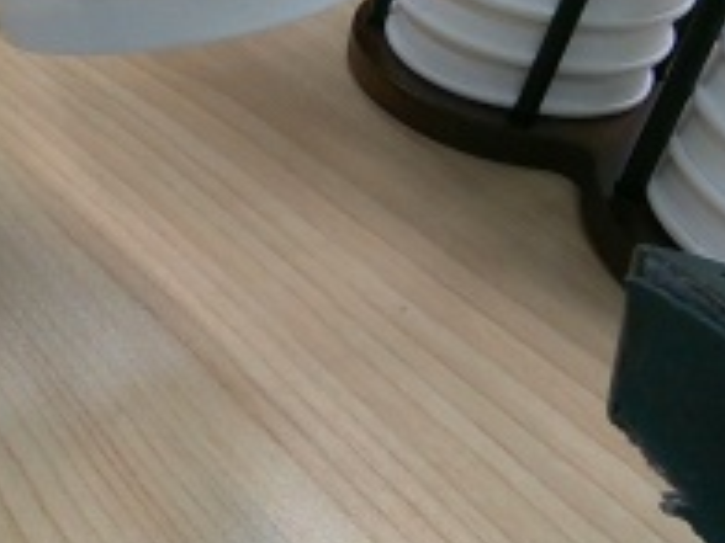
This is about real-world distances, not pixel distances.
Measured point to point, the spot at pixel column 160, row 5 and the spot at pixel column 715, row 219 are 138 millimeters apart.
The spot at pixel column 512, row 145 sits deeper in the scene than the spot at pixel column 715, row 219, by 42 millimeters.
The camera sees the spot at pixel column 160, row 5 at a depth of 136 millimeters.
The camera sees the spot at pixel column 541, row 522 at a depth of 161 millimeters.
